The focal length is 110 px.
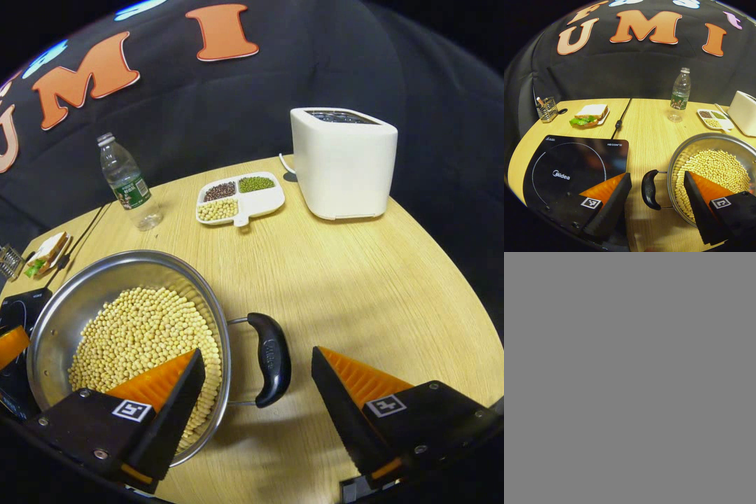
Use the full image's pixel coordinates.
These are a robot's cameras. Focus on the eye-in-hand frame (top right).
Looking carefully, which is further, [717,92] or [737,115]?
[717,92]

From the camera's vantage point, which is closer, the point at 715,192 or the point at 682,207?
the point at 715,192

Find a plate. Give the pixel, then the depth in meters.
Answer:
(603, 118), 0.425 meters

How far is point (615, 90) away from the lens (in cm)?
60.8

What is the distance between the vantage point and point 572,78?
58.3cm

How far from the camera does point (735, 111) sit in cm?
35.4

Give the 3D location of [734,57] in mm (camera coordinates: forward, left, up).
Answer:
(303, -552, 472)

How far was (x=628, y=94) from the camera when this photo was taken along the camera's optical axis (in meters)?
0.618

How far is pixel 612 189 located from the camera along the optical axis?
103 millimetres

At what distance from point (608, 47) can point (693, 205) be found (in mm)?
677

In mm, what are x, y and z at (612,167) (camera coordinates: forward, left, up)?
(206, 39, -91)

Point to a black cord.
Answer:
[619, 119]

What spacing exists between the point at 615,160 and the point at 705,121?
368 millimetres

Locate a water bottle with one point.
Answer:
(679, 94)

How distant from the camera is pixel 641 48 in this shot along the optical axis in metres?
0.423

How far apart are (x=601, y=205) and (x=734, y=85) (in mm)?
843

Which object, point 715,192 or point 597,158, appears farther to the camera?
point 597,158

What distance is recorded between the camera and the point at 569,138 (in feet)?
0.933

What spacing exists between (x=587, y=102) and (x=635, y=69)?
0.336 m

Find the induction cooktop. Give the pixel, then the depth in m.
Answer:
(572, 164), 0.211 m

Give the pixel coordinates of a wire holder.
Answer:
(546,109)

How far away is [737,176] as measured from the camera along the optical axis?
0.151m
